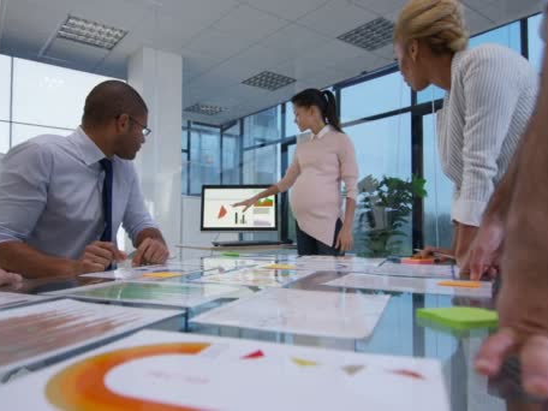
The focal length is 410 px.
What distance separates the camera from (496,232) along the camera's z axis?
823mm

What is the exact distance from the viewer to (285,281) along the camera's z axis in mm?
864

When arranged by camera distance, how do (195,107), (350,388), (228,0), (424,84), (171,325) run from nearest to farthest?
1. (350,388)
2. (171,325)
3. (424,84)
4. (228,0)
5. (195,107)

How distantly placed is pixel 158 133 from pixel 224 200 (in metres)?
1.46

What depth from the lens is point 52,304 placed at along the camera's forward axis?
0.61m

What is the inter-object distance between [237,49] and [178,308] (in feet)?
14.2

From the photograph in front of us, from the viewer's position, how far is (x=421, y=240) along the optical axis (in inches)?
164

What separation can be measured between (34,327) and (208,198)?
3.21m

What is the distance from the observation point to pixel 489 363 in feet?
0.90

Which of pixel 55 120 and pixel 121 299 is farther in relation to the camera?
pixel 55 120

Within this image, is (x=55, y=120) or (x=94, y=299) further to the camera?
(x=55, y=120)

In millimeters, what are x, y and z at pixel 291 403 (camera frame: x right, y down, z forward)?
(11, 130, 268)

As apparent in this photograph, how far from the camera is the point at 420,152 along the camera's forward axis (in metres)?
4.44

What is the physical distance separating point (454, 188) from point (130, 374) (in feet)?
4.25

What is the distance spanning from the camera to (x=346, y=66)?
4.90m

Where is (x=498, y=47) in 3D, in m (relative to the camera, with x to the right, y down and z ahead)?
(0.62, -0.44, 1.15)

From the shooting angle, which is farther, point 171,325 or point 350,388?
point 171,325

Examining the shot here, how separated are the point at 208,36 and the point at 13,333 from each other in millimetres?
4209

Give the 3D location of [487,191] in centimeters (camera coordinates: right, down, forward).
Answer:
(58, -4, 113)

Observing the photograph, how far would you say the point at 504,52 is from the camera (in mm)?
1134

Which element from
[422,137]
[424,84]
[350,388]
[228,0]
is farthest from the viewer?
[422,137]

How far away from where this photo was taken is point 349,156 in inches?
93.6

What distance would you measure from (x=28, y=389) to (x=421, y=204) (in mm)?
4268
